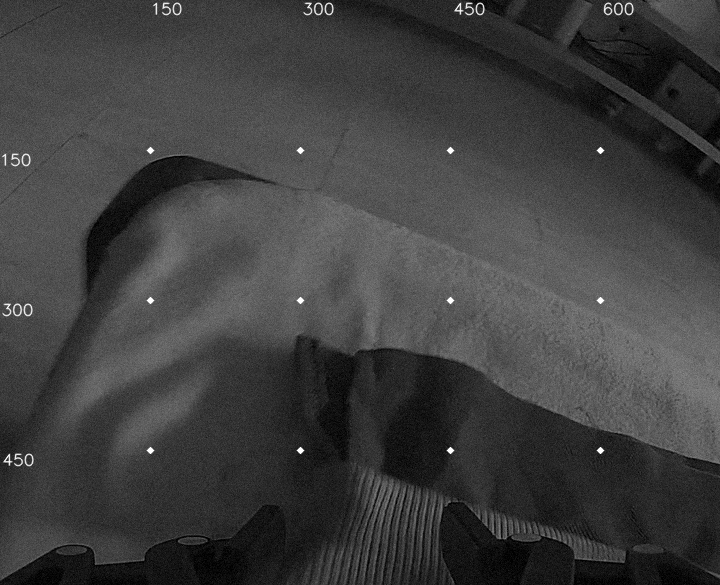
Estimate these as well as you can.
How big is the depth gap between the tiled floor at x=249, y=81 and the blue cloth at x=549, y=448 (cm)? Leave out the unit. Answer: 95.5
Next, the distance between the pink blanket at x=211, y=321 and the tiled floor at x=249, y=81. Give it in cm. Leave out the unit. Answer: 109.6
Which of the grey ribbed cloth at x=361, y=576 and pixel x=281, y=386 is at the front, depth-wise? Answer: grey ribbed cloth at x=361, y=576
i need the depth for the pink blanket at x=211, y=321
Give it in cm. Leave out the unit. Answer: 21.1
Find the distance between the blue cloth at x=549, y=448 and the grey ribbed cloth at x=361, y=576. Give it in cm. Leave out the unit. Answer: 10.7
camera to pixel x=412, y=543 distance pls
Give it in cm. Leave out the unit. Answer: 15.7
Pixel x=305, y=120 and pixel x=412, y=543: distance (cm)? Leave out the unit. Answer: 106.8
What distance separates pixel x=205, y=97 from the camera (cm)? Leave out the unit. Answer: 107.2
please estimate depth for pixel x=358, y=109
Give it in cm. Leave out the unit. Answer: 123.7
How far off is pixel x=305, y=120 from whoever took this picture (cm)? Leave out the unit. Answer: 112.2
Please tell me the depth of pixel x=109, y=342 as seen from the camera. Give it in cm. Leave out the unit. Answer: 18.9
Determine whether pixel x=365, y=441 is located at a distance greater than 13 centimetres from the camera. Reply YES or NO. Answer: YES.
